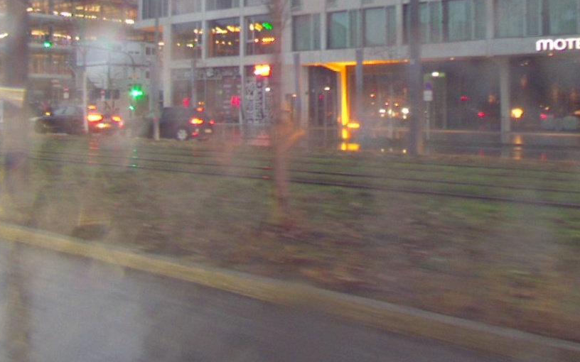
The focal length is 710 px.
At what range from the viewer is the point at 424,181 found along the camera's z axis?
38.3 ft

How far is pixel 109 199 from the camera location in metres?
9.89

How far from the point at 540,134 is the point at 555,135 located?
30.6 inches

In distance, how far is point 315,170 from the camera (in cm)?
1398

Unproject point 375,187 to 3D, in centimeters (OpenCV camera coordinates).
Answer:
(130, 7, 1090)

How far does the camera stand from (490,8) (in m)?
38.2

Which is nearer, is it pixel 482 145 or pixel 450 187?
pixel 450 187

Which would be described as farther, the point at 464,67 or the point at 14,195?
the point at 464,67

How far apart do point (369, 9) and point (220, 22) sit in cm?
1564

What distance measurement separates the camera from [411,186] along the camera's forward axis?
10982mm

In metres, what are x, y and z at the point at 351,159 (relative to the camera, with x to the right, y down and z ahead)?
(1.51, -0.53, 17.56)

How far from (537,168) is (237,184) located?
22.7 feet

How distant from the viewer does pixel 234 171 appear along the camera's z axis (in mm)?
13550

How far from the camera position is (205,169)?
13.9m

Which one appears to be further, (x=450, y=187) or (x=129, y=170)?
(x=129, y=170)

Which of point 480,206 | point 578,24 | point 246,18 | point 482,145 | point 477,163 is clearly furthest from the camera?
point 246,18

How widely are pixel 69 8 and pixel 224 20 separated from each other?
27388 mm

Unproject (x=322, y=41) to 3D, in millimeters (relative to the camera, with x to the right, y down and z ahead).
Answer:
(2143, -8871, 45714)

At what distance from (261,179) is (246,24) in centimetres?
4260

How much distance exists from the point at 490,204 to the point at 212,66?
47980 mm

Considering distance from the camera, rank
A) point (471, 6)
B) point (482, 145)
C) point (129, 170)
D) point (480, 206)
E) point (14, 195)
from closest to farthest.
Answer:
1. point (480, 206)
2. point (14, 195)
3. point (129, 170)
4. point (482, 145)
5. point (471, 6)

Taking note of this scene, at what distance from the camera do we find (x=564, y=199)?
9.46 metres

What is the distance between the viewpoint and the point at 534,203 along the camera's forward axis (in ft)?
29.7
